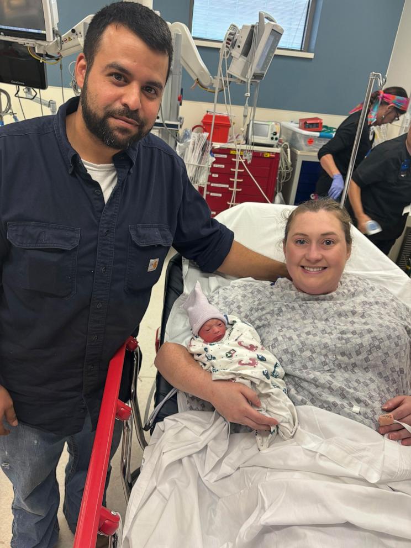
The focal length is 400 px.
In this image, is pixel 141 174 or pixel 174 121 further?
pixel 174 121

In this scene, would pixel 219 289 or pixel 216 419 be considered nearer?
pixel 216 419

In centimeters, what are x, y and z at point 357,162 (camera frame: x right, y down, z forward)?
(116, -85, 304)

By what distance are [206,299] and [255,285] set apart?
247 mm

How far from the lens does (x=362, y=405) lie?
1.13 metres

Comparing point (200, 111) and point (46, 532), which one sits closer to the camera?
point (46, 532)

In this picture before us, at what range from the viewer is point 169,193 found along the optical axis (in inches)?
47.9

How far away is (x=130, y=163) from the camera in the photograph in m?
1.07

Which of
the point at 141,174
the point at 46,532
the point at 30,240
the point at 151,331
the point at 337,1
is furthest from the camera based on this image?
the point at 337,1

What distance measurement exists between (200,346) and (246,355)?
15 centimetres

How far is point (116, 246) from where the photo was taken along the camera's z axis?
3.40 feet

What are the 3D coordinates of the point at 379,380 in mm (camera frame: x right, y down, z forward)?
(518, 316, 1186)

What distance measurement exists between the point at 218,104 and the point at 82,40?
8.87 ft

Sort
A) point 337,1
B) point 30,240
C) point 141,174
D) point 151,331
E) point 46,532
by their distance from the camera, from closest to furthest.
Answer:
point 30,240, point 141,174, point 46,532, point 151,331, point 337,1

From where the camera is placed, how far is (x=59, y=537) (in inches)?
59.2

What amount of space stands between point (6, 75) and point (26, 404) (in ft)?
6.67

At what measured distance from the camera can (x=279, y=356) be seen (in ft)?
4.07

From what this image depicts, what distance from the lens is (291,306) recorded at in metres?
1.38

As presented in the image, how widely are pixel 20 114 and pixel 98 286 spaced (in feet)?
15.7

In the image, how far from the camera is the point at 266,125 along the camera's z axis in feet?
13.0

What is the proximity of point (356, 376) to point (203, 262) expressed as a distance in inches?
26.2

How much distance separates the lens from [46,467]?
1.24 meters

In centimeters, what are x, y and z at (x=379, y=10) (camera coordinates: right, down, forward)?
(194, -293, 444)
